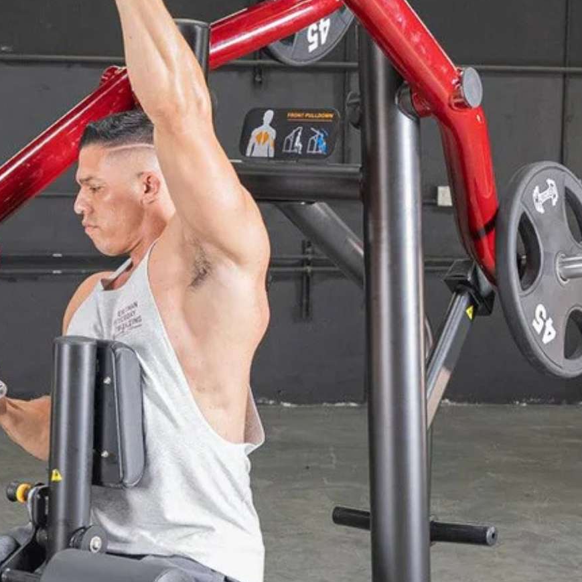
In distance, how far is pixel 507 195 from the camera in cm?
283

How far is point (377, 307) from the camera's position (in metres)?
2.91

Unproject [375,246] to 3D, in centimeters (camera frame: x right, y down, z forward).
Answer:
(15, -8, 293)

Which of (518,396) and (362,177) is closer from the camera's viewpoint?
(362,177)

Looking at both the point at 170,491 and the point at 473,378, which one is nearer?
the point at 170,491

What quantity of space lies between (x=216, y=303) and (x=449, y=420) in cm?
596

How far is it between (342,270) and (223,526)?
0.61 meters

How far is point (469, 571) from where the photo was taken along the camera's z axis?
522 cm

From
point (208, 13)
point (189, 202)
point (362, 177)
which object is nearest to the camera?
point (189, 202)

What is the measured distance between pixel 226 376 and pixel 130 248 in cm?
30

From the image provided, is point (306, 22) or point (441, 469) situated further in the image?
point (441, 469)

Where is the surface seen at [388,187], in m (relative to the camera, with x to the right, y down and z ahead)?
(0.17, -0.18, 2.91)

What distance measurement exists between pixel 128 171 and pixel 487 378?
6499mm

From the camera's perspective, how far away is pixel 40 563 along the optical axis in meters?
2.69

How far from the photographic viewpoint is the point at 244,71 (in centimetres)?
885

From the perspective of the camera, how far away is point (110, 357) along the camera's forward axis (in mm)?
2566

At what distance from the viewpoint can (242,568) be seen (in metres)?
2.65

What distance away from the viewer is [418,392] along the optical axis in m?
2.91

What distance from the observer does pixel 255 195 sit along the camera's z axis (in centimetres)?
298

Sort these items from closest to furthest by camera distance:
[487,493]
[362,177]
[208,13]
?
[362,177] → [487,493] → [208,13]

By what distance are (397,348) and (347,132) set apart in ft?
21.0

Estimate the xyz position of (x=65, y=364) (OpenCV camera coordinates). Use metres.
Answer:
(-0.35, 0.11, 2.55)

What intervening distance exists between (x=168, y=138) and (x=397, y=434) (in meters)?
0.77
